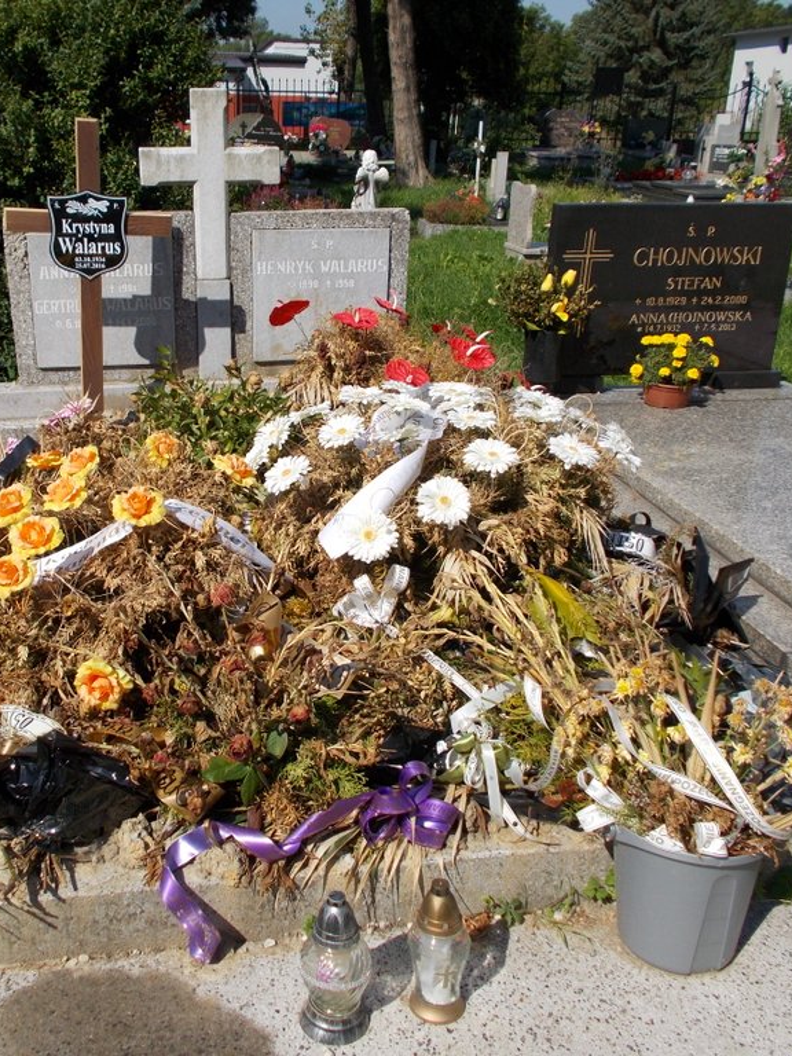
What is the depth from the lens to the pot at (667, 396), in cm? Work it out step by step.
Edges: (642, 395), (691, 398)
Physical size across the line of sight ≈ 18.3 cm
Size in pixels = √((691 − 642)² + (398 − 395)²) = 49 px
Focal length ≈ 1060 px
Depth = focal length × physical size / size in pixels = 1060 × 18.3 / 49 = 395.9 cm
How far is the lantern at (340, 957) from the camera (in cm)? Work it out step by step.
Edges: (336, 889), (334, 1045)
Physical size across the line of sight ≈ 25.4 cm
Size in pixels = √((336 − 334)² + (1045 − 889)²) = 156 px
Depth = focal length × physical size / size in pixels = 1060 × 25.4 / 156 = 172.6 cm
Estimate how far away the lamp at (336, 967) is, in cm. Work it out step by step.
Edges: (337, 889), (335, 1045)
Physical size across the line of sight ≈ 25.4 cm
Size in pixels = √((337 − 335)² + (1045 − 889)²) = 156 px
Depth = focal length × physical size / size in pixels = 1060 × 25.4 / 156 = 172.6 cm
